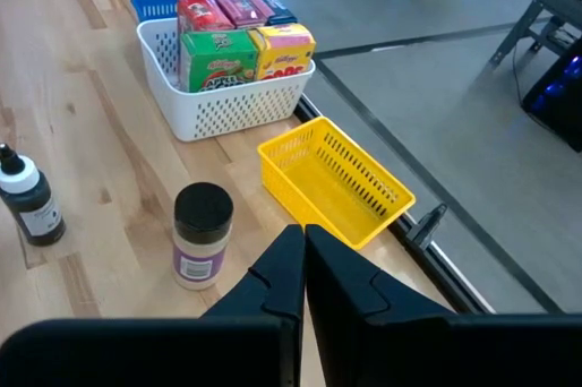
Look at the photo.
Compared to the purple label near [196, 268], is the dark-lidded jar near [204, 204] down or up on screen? Up.
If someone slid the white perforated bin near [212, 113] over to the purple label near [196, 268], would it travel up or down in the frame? Down.
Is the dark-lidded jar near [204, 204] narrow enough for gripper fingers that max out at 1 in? No.
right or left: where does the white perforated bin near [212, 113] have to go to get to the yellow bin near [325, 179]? Right.
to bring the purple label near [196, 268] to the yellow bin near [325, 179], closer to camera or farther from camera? Farther.
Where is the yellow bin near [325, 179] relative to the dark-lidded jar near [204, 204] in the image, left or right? Right.
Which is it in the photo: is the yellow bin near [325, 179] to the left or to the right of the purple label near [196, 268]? Right.
